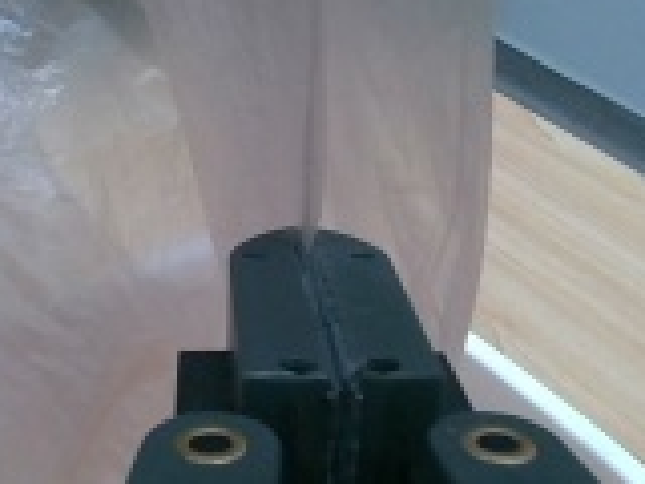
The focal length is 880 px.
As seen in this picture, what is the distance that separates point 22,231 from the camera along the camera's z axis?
0.497 ft

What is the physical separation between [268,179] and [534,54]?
169.1cm

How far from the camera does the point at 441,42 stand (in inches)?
5.54

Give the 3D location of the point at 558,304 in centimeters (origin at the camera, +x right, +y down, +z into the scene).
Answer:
(11.1, 3.0, 43.4)

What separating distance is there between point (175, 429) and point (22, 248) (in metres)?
0.090

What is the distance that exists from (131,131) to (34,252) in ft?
0.093

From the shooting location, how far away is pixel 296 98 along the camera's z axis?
130 millimetres

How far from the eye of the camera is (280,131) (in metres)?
0.134

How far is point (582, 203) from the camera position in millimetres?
503

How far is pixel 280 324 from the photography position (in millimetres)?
90

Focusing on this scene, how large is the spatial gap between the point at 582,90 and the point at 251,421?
1.735 meters

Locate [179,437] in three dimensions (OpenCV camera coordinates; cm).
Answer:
(-1.2, 1.6, 7.0)

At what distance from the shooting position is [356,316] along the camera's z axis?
3.61 inches

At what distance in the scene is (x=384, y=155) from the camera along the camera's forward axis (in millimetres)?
141

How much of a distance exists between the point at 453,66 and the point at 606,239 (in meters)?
0.361

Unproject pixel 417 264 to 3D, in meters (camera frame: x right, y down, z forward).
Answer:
(0.015, 0.004, 0.147)

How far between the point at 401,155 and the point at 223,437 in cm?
8.0

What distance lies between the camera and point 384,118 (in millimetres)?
140
